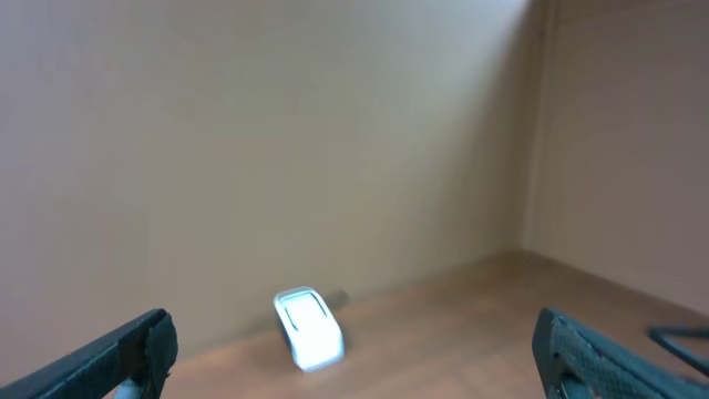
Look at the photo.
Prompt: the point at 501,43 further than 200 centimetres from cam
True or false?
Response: false

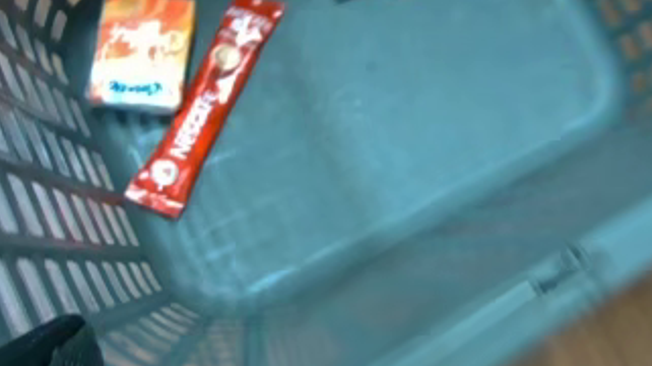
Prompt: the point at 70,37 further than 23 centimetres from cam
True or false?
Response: true

